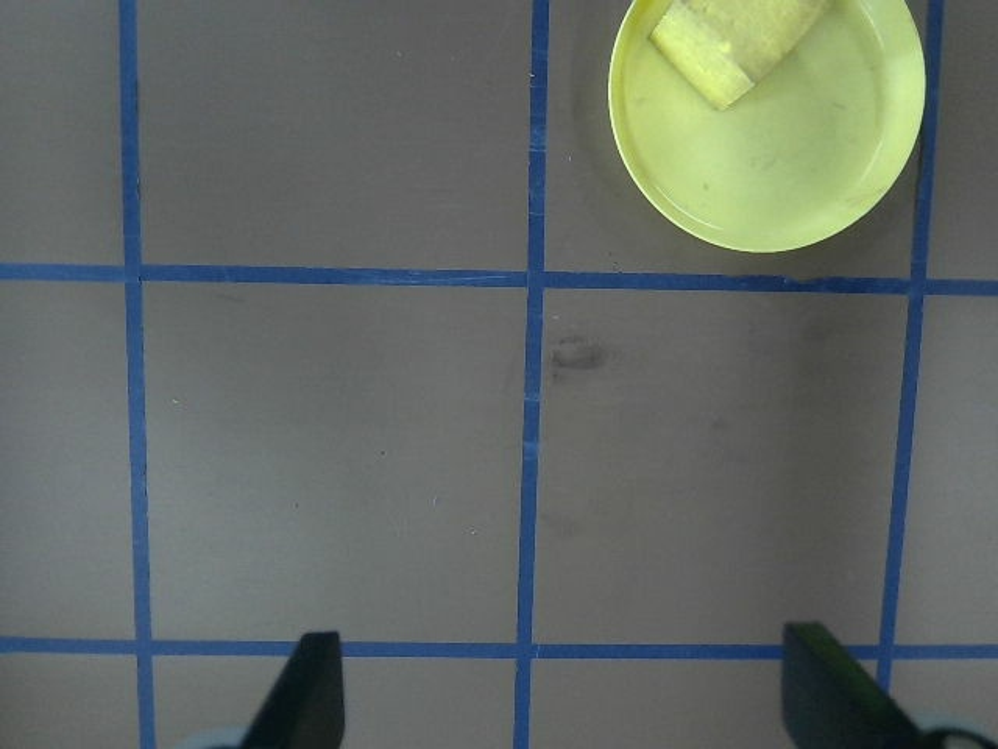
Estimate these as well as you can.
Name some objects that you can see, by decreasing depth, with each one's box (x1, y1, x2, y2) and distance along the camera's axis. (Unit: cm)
- yellow plate: [608, 0, 925, 253]; 42.8 cm
- yellow sponge: [652, 0, 833, 109]; 42.1 cm

